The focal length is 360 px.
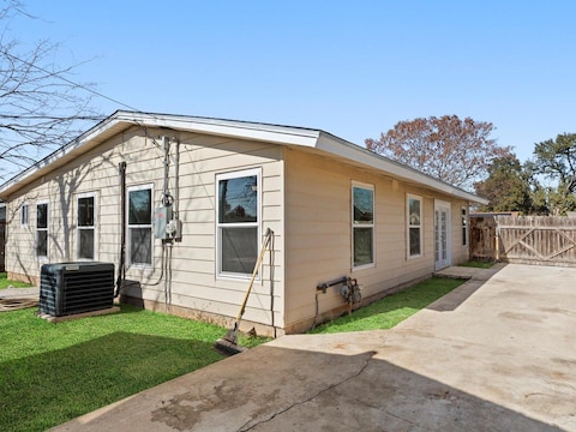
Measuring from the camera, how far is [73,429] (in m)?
2.52

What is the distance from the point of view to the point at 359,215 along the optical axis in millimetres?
6045

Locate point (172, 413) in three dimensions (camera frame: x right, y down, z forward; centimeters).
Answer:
(-82, 141, 266)

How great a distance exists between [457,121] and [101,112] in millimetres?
23622

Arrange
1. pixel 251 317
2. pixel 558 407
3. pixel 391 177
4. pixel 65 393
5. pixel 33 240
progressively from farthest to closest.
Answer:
pixel 33 240, pixel 391 177, pixel 251 317, pixel 65 393, pixel 558 407

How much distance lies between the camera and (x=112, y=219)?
275 inches

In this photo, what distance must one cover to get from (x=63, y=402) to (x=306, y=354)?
2115 millimetres

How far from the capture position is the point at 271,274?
4470 millimetres

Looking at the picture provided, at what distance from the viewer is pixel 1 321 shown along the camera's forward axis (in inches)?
224

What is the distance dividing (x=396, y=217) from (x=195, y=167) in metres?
4.20

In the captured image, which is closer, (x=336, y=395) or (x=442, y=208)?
(x=336, y=395)

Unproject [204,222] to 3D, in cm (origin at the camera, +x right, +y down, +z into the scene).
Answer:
(-118, 9, 533)

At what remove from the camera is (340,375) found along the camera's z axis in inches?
127

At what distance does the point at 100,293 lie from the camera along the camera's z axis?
5.97 meters

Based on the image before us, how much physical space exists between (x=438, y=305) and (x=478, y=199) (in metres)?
7.87

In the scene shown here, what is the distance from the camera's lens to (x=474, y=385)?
2.90 m

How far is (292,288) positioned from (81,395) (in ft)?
7.55

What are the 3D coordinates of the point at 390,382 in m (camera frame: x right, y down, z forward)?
(0.89, 1.44, 3.04)

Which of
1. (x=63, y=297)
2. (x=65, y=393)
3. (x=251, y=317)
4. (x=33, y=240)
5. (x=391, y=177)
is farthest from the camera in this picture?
(x=33, y=240)

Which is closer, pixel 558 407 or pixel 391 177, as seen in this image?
pixel 558 407

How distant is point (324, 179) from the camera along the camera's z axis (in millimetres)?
5159

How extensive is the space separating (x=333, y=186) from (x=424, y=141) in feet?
74.7
